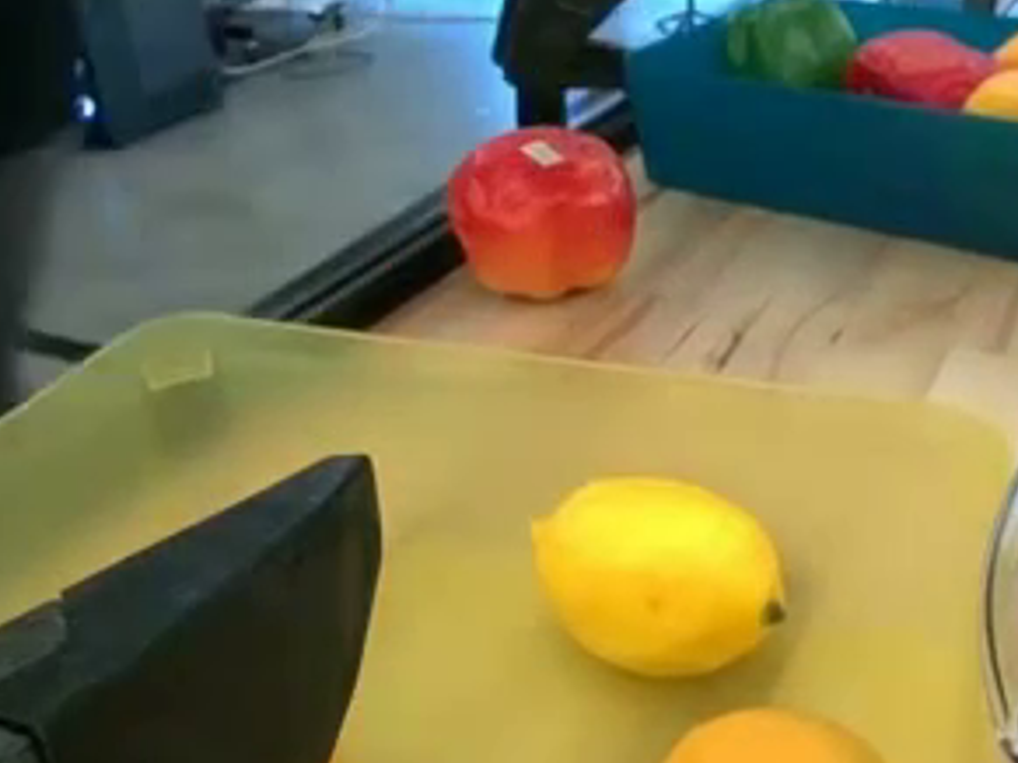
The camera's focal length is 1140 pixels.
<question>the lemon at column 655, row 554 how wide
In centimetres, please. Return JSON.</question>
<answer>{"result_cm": 6}</answer>
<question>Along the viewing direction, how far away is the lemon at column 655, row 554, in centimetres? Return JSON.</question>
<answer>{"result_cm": 28}</answer>
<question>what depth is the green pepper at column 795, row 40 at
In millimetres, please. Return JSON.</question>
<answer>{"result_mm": 605}</answer>
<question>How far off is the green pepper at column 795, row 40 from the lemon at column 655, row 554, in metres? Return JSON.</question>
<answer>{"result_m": 0.40}</answer>
